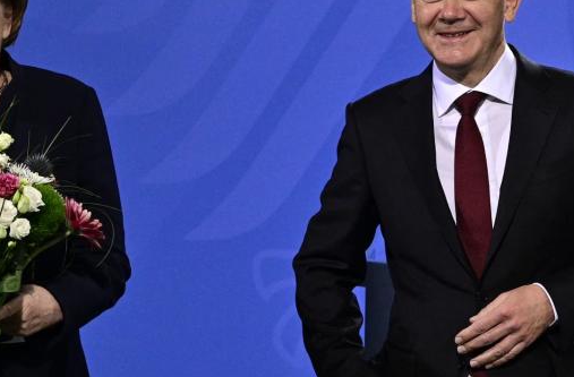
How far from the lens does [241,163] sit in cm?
819

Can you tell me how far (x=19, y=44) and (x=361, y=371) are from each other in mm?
3023

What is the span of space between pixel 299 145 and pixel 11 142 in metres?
3.03

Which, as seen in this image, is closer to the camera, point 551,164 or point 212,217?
point 551,164

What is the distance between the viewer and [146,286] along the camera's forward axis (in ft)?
27.4

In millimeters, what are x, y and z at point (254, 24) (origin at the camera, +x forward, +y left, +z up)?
(8147, 92, 460)

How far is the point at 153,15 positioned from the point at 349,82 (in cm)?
61

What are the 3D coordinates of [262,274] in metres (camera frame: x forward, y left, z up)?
(8.20, 0.07, -0.24)

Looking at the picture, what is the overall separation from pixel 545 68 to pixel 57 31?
299cm

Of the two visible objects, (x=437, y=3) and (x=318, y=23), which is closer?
(x=437, y=3)

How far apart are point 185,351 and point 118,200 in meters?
2.78

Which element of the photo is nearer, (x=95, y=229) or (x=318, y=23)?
(x=95, y=229)

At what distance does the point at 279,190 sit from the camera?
8.17 meters

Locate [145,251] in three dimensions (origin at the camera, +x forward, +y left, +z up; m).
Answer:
(8.32, 0.41, -0.18)

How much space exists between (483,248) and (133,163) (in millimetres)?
3018

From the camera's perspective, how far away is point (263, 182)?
322 inches

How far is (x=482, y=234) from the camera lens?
5415 mm

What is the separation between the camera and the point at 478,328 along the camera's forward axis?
524 cm

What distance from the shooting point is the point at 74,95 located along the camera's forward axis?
221 inches

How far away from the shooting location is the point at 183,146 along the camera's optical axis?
27.1 feet

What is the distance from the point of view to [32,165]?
510 cm
